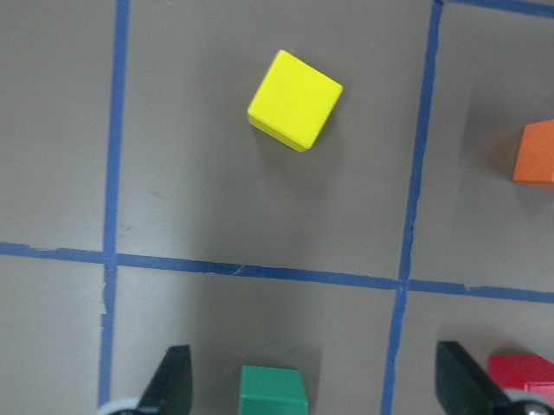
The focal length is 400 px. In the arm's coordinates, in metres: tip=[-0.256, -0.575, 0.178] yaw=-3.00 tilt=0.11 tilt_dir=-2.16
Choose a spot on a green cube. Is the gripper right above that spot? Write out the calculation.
Green cube: at (272, 391)
Where the gripper would land: (281, 271)
Error right in the image ≈ -0.011 m
Error up in the image ≈ -0.083 m
Image right, in the arm's axes = (cos(yaw), sin(yaw)) = (cos(-3.00), sin(-3.00)) = (-0.990, -0.141)
Image up, in the arm's axes = (-sin(yaw), cos(yaw)) = (0.141, -0.990)
Move = error right × image right + error up × image up = -0.011 × (-0.990, -0.141) + (-0.083) × (0.141, -0.990) = (-0.001, 0.084) m
Target = tip + move = (-0.256, -0.575) + (-0.001, 0.084) = (-0.257, -0.491) m
Distance to move = √((-0.001)² + 0.084²) = 0.084 m
Lined up (within 0.02 m)? 0.084 ≥ 0.02, so no
